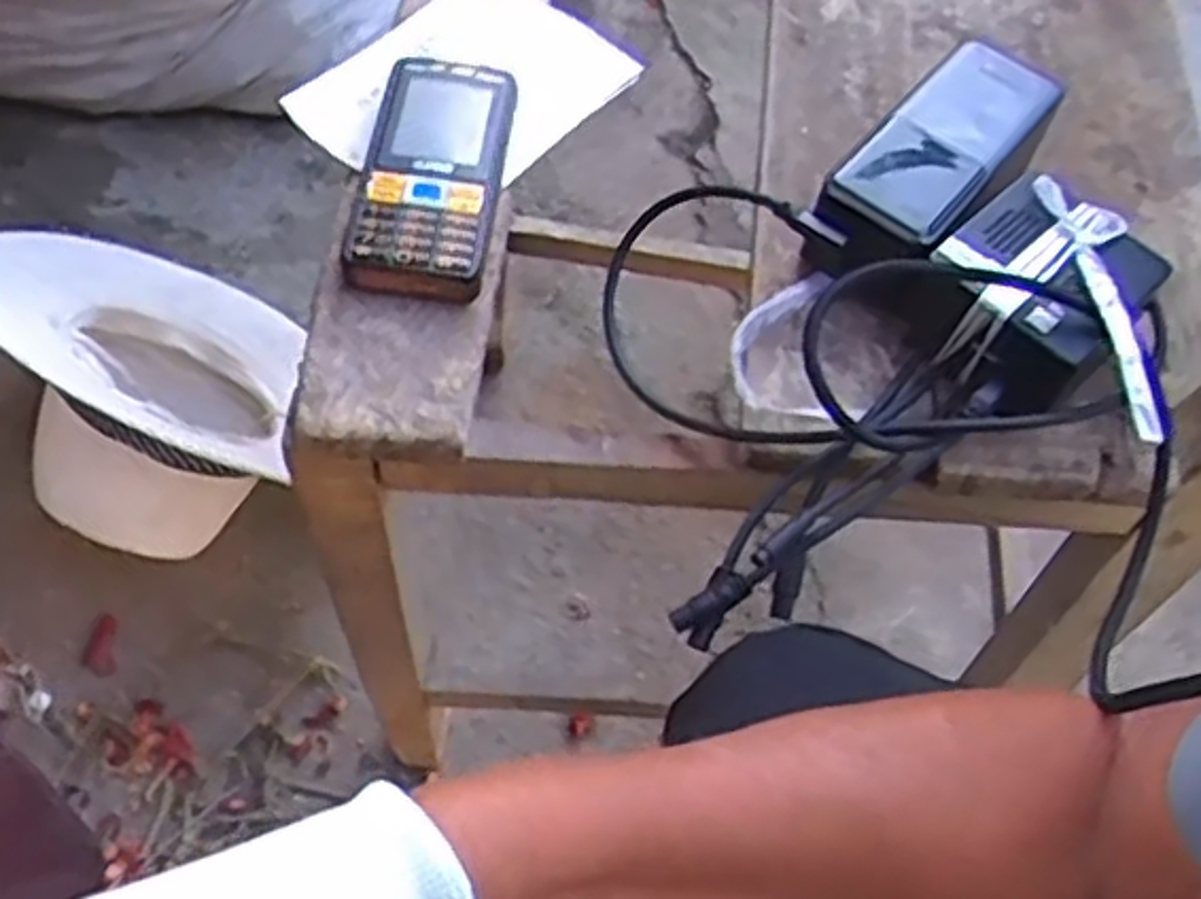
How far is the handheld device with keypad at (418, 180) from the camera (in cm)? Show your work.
Edges: (455, 63), (404, 295)
Actual size ≈ 10.4 cm
Size in the image = √((455 - 404)² + (295 - 63)²) = 238 px
Focal length ≈ 1210 px
Depth = focal length · actual size / size in the image = 1210 · 10.4 / 238 = 52.9 cm
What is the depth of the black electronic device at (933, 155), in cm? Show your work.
Edges: (826, 272), (1031, 67)
Actual size ≈ 12.7 cm
Size in the image = √((1031 - 826)² + (272 - 67)²) = 290 px
Depth = focal length · actual size / size in the image = 1210 · 12.7 / 290 = 53.0 cm
